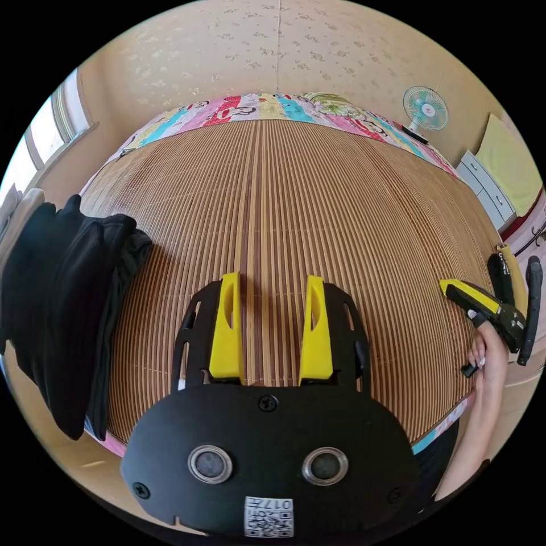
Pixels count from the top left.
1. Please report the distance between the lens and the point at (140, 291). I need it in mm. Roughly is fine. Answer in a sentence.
The point at (140, 291) lies at roughly 126 mm from the camera.
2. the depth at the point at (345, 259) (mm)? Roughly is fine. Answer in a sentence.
The image puts the point at (345, 259) at a depth of 139 mm.
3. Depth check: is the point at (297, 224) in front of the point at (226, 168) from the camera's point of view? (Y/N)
Y
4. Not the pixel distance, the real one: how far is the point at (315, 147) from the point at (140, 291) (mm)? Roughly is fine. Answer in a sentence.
In the real scene, the point at (315, 147) and the point at (140, 291) are separated by 333 mm, point to point.
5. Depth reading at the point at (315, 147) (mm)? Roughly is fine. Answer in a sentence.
The point at (315, 147) lies at roughly 221 mm from the camera.
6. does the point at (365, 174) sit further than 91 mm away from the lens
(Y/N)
Y
